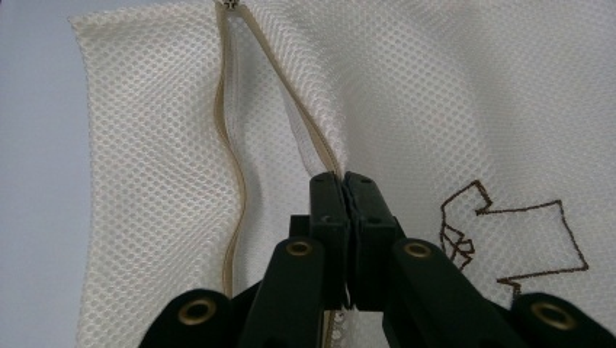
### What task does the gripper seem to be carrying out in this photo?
The gripper seems to be working the zipper on a white mesh bag.

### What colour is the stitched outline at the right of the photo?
Dark brown

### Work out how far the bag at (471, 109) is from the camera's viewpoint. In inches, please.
Around 6.9 inches

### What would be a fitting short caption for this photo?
Gripper at a mesh bag's zipper

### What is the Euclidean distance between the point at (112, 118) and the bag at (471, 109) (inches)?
Around 8.1 inches

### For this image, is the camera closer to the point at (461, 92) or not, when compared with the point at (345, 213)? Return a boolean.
False

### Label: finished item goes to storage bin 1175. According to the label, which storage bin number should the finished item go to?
The finished item should go to storage bin 1175.

